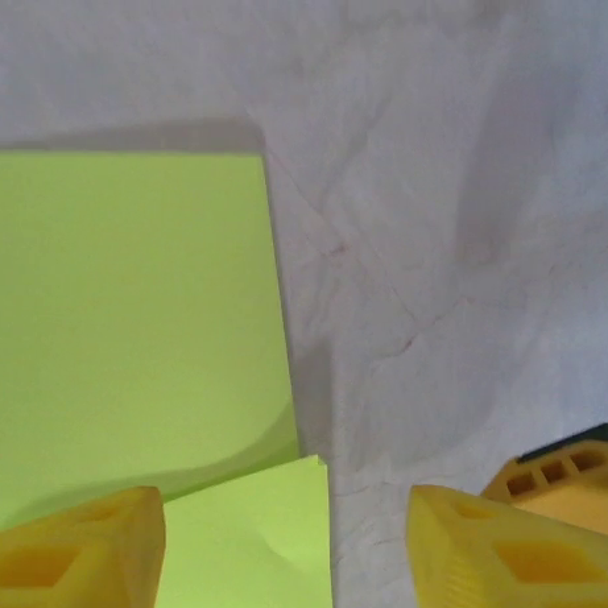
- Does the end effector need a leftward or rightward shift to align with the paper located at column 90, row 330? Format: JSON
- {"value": "left"}
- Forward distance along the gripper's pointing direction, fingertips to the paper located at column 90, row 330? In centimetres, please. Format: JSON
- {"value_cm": 4.8}
